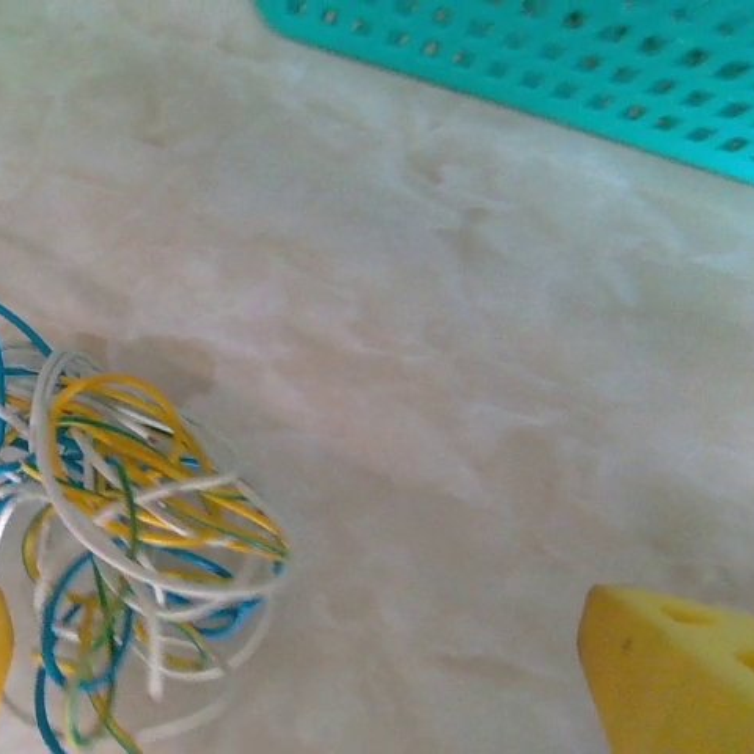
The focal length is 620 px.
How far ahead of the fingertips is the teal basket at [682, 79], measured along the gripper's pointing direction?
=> 11.3 cm
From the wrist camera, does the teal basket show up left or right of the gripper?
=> Right
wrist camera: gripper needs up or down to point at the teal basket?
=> Up
